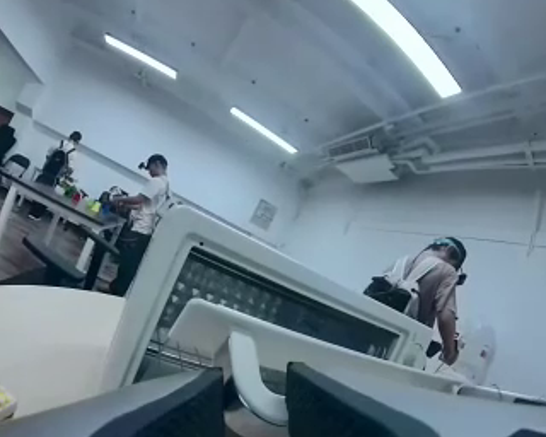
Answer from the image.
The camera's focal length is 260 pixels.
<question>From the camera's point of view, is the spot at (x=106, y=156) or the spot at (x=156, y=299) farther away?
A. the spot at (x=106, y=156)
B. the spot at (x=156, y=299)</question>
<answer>A. the spot at (x=106, y=156)</answer>
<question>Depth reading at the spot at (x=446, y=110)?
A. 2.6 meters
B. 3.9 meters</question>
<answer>A. 2.6 meters</answer>
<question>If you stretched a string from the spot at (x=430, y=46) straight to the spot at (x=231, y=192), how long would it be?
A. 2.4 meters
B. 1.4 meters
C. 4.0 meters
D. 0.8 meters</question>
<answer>C. 4.0 meters</answer>
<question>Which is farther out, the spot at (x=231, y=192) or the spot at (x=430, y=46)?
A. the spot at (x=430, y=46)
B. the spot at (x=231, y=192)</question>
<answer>B. the spot at (x=231, y=192)</answer>
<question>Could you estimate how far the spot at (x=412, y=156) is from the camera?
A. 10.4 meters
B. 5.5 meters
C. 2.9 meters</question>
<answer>C. 2.9 meters</answer>
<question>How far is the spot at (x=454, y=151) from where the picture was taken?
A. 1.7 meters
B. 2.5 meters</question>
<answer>B. 2.5 meters</answer>
